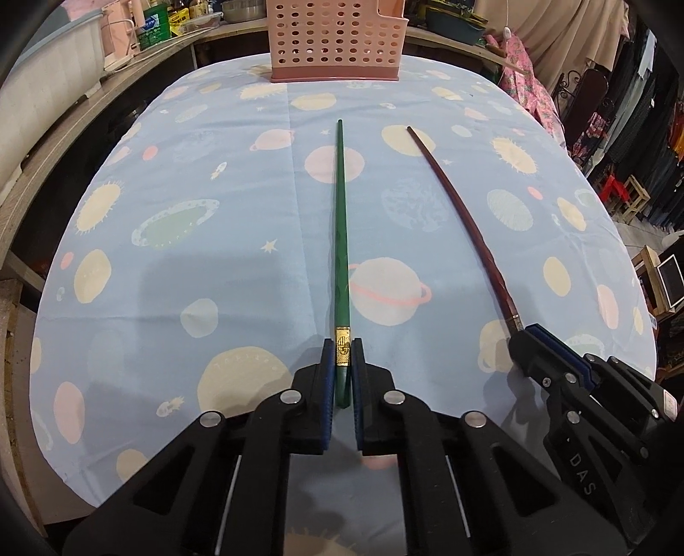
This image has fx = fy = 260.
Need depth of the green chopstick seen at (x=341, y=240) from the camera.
Approx. 15.9 cm
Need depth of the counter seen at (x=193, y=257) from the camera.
Approx. 14.9 cm
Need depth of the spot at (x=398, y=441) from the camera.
Approx. 6.1 cm
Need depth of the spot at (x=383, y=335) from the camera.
Approx. 13.4 cm
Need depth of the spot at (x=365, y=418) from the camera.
Approx. 6.8 cm
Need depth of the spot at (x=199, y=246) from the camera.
Approx. 15.3 cm
